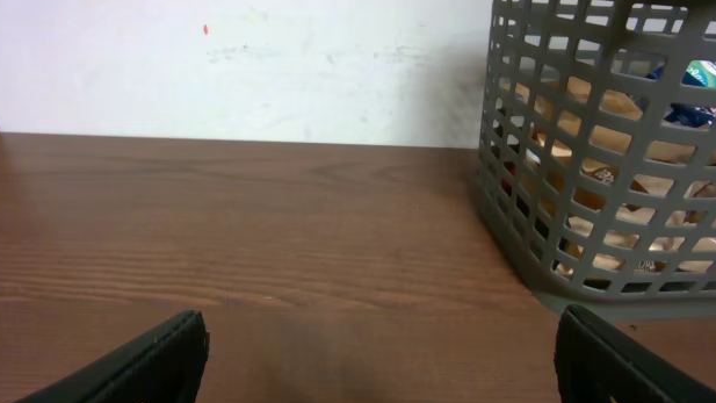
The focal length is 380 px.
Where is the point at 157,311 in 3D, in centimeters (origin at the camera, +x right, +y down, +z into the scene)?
(-16.5, 9.0, 30.7)

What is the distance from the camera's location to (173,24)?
20.68 inches

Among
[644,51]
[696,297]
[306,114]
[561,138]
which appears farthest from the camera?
[306,114]

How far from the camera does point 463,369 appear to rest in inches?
10.87

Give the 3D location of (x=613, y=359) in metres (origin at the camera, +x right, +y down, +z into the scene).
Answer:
(0.044, 0.027, 0.064)

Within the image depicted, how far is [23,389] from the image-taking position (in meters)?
0.248

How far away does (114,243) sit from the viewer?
1.240ft

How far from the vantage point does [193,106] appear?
23.12 inches

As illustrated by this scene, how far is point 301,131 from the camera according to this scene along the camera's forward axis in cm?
61.3

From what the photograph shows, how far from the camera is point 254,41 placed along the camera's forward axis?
0.539m

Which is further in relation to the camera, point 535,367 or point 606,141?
point 535,367

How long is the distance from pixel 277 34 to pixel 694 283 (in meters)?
0.541

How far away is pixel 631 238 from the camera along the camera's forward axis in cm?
26.7

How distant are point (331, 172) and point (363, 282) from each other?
22.1 centimetres

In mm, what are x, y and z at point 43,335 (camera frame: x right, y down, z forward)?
(-238, 101, 283)

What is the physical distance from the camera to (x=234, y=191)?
18.85 inches

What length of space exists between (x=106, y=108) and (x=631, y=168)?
68.1 cm

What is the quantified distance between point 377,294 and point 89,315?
23.6 cm

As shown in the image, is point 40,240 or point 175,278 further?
point 40,240

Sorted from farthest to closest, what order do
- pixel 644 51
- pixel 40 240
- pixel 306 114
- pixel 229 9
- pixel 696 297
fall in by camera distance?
pixel 306 114 > pixel 229 9 > pixel 40 240 > pixel 696 297 > pixel 644 51

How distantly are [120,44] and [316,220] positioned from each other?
1.315 ft

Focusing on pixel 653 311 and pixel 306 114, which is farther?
pixel 306 114

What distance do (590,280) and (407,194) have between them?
237 millimetres
